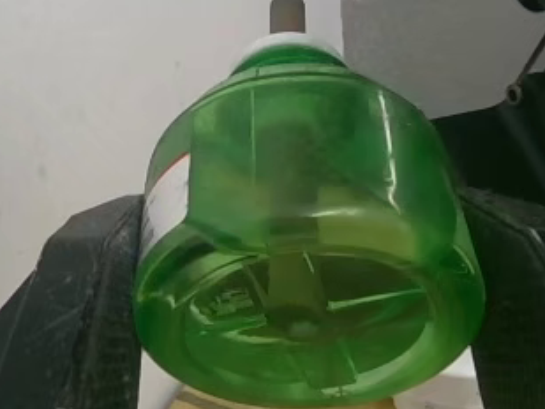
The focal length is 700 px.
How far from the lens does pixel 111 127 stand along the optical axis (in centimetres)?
34.7

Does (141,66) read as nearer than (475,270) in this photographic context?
No

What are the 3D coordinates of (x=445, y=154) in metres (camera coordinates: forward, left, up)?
(0.091, -0.022, 0.007)

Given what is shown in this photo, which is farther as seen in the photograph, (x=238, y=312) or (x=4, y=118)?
(x=4, y=118)

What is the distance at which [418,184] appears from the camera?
0.080m

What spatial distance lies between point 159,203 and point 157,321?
14 millimetres

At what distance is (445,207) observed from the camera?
8.0 centimetres

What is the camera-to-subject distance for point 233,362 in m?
0.090

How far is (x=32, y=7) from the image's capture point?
11.30 inches

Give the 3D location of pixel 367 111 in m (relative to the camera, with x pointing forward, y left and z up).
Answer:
(0.083, -0.011, 0.011)

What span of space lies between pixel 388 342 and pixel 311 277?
0.63 inches

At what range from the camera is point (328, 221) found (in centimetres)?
7.2

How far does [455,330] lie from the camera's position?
0.083 meters

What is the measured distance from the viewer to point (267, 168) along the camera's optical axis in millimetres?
77

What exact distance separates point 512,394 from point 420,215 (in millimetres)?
22

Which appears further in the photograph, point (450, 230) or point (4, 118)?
point (4, 118)

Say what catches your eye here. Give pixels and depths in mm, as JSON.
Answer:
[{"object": "liquid bottle", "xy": [298, 247], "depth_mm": 74}]

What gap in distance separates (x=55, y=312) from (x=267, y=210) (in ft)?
0.077
